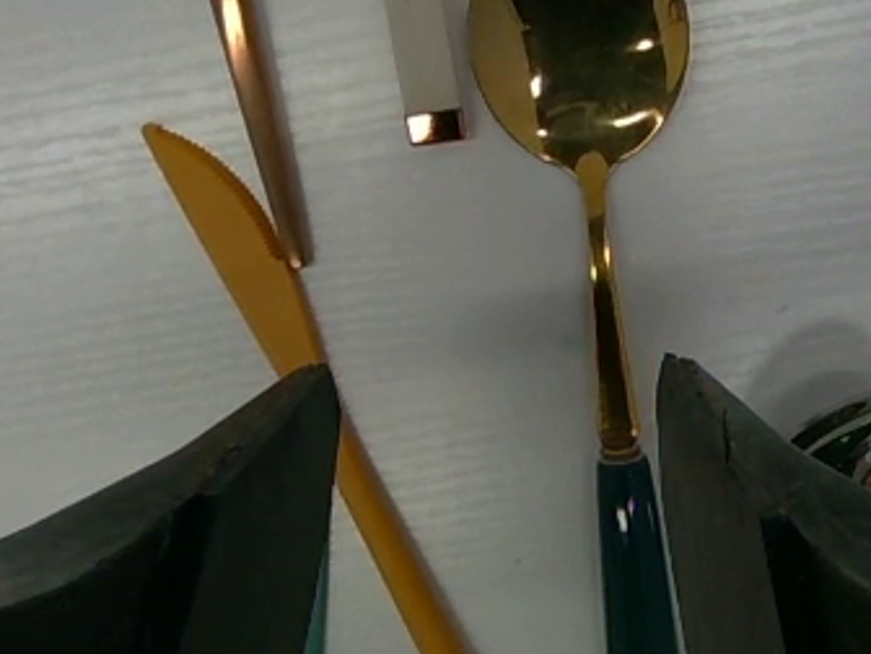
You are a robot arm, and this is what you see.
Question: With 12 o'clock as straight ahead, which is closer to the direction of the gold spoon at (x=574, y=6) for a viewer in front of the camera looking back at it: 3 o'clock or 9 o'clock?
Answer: 9 o'clock

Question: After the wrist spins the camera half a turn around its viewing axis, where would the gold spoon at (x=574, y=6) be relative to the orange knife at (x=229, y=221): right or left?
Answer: left

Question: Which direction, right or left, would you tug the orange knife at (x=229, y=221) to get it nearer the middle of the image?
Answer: right

